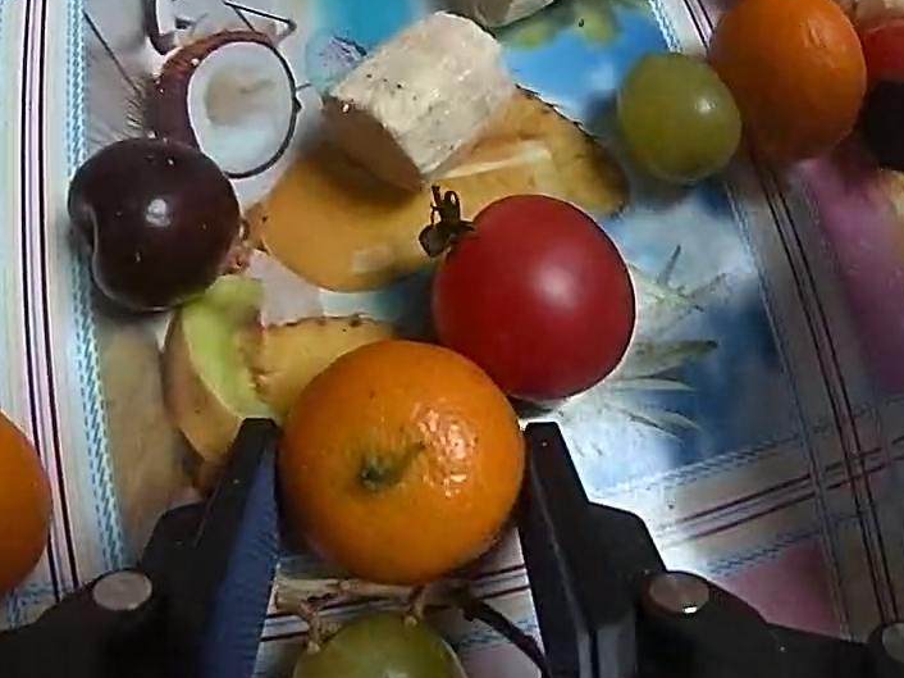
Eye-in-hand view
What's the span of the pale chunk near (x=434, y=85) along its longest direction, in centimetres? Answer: 3.2 cm or so.
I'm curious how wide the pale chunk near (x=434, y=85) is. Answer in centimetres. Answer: 2.1 cm wide.
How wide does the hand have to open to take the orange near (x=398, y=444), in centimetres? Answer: Somewhere near 3.3 cm.
